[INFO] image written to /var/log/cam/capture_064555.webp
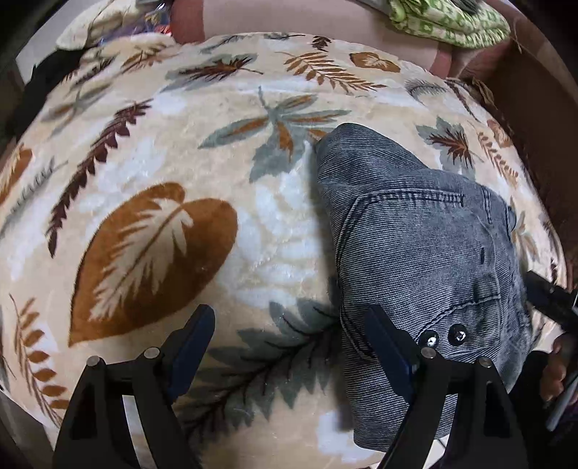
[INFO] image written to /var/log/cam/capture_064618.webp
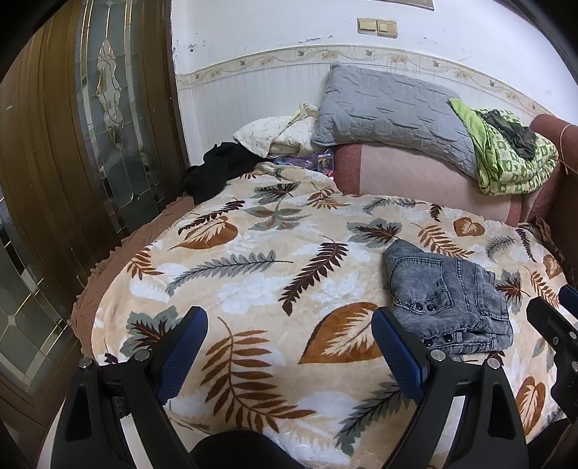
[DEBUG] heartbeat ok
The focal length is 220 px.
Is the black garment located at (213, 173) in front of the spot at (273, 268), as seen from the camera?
Nope
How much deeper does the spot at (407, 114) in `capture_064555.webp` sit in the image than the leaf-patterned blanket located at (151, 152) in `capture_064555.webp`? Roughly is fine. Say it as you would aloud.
Nine centimetres
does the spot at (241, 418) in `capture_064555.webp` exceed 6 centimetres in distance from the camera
Yep
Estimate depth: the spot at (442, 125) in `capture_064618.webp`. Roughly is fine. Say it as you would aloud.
Fifty-four centimetres
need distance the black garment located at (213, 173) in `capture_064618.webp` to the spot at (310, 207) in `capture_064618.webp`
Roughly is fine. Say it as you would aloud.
Thirty-seven centimetres
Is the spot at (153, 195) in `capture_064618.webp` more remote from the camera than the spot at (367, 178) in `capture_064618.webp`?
Yep
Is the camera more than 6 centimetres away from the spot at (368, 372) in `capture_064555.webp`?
Yep
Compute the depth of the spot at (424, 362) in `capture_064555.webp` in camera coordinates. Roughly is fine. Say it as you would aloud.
Six centimetres
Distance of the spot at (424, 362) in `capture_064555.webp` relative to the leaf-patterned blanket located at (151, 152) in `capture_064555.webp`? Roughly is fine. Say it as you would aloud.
Twenty-five centimetres
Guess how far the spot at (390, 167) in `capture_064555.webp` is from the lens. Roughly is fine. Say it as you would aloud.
Fourteen centimetres
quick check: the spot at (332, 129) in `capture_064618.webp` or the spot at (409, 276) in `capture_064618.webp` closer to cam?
The spot at (409, 276) in `capture_064618.webp`
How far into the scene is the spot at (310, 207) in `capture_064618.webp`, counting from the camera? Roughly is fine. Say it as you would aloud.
Sixty-three centimetres
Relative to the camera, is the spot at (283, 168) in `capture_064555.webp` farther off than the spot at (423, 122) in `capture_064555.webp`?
Nope
